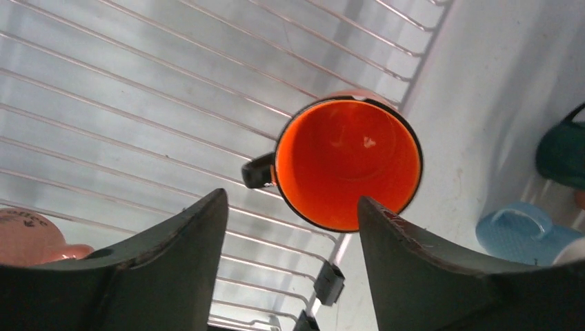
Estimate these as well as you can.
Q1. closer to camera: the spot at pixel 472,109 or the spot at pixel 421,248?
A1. The spot at pixel 421,248.

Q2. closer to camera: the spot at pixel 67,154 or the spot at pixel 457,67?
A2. The spot at pixel 67,154.

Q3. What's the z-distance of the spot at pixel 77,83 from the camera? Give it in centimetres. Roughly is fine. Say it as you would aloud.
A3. Twenty-five centimetres.

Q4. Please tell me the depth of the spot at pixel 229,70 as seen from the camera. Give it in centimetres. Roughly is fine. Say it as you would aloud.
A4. Twenty-eight centimetres.

